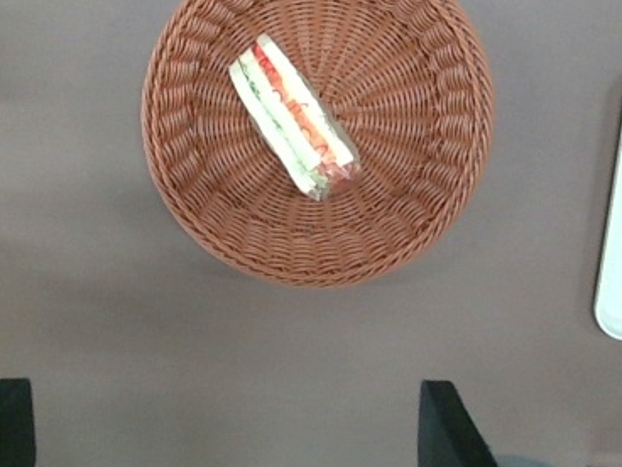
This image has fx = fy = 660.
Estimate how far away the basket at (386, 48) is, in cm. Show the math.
Physical size ≈ 28.8 cm
Edge pixels: (142, 110), (491, 110)
Apparent size = 491 − 142 = 349 px
Distance from the camera = focal length × physical size ÷ apparent size = 660 × 28.8 ÷ 349 = 54.5 cm
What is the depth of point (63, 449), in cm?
67.1
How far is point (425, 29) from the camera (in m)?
0.55
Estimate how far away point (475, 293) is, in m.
0.63
